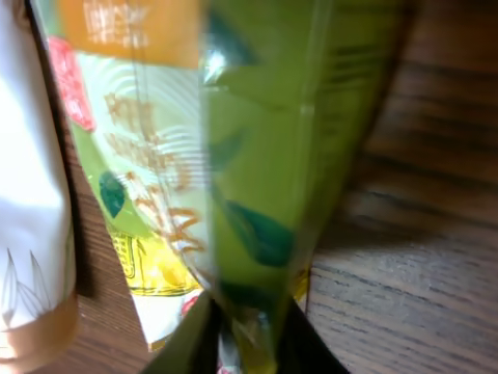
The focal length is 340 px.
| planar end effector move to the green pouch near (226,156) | Left by 3 millimeters and up by 52 millimeters |
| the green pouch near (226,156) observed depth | 57 millimeters |
